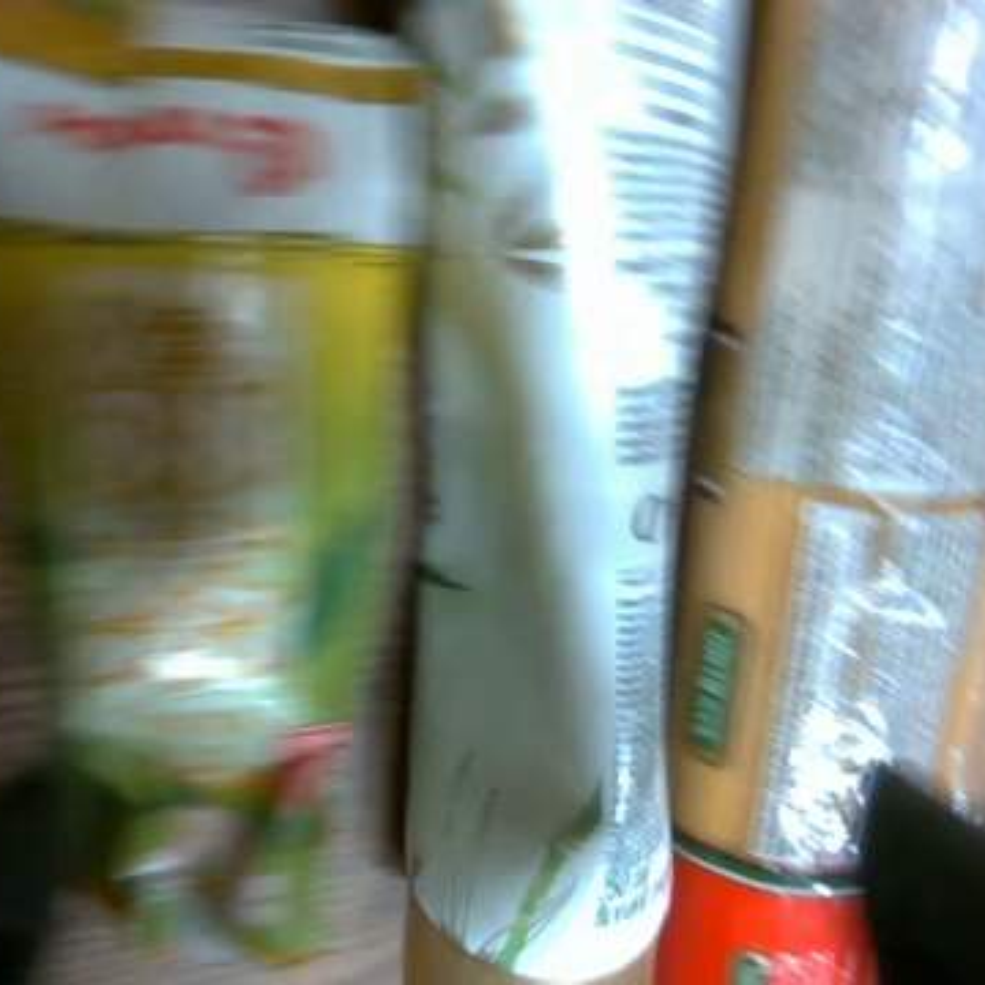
the blurred packet at column 181, row 493 distance from fingertips:
1.8 inches.
lateral gap from the fingertips to the pasta pack at column 934, row 411:
Right by 3.1 inches.
finger alignment to the tube at column 551, row 466:
Right by 0.6 inches, up by 1.0 inches.
gripper approach distance the pasta pack at column 934, row 411:
2.5 inches.
the tube at column 551, row 466 distance from lens:
4.6 inches.
